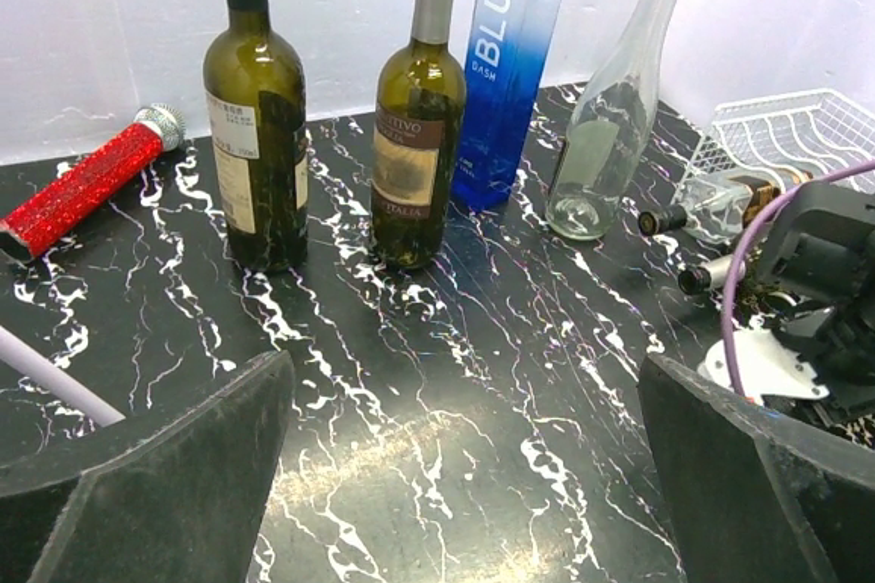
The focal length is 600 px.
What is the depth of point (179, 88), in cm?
65.3
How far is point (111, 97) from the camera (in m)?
0.622
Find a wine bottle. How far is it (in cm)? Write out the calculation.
Pixel: (421, 90)
Endpoints: (377, 97), (464, 105)
Size in the image = √((464 − 377)² + (105 − 97)²) = 87 px
Physical size ≈ 7.1 cm
Distance = focal length × physical size ÷ size in the image = 600 × 7.1 ÷ 87 = 49.0 cm
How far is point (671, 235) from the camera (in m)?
0.713
